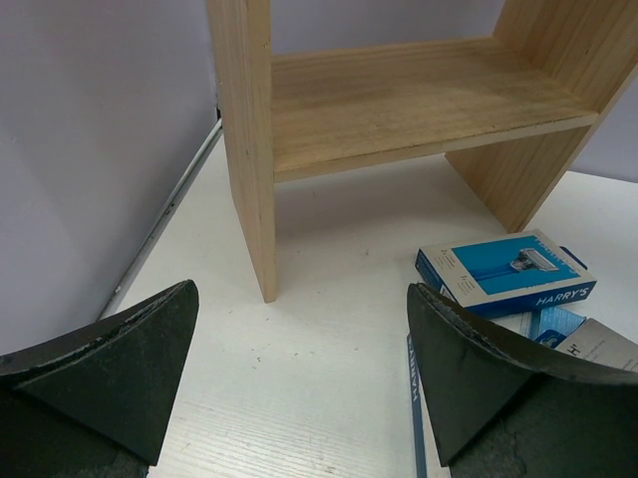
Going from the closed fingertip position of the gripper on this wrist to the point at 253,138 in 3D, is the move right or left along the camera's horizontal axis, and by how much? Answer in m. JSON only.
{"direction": "left", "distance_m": 0.045}

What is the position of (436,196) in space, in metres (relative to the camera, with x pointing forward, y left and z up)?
(0.636, -0.194, 0.076)

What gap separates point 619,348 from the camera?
1.334 feet

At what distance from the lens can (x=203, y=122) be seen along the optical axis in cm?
71.7

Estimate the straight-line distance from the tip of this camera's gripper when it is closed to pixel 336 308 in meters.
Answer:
0.354

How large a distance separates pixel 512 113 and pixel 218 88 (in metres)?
0.323

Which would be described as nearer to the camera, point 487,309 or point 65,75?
point 65,75

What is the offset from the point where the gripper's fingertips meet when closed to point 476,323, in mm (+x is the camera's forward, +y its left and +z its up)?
(-50, -46, -3)

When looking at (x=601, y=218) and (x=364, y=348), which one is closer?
(x=364, y=348)

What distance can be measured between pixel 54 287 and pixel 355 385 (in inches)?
13.56

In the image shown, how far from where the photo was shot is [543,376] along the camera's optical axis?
6.3 cm

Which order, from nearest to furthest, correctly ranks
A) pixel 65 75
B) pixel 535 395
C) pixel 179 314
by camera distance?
pixel 535 395 < pixel 179 314 < pixel 65 75

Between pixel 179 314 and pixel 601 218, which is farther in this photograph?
pixel 601 218

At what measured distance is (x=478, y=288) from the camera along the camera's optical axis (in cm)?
46.9

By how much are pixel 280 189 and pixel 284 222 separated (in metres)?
0.069

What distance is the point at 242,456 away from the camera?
15.11 inches

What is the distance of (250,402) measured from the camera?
41.6 centimetres

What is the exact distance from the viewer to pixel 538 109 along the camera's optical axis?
1.387 ft

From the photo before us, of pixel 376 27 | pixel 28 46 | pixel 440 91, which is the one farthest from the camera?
pixel 376 27

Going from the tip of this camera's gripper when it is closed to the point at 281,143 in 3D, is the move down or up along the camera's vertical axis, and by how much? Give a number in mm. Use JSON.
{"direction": "up", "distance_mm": 107}

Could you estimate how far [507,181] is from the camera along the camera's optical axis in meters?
0.575

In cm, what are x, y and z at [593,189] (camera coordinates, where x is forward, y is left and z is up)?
(67.5, -48.2, 9.4)

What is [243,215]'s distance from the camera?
495 mm

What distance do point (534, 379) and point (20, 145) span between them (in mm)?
417

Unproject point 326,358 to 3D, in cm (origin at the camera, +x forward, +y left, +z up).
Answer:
(45.3, -1.1, -13.4)

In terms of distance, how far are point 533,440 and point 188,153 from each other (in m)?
0.696

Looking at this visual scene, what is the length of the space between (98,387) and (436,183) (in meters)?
0.638
